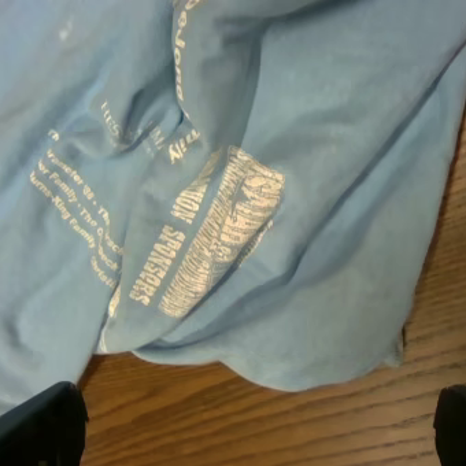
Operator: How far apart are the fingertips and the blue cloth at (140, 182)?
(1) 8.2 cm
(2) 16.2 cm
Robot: 2
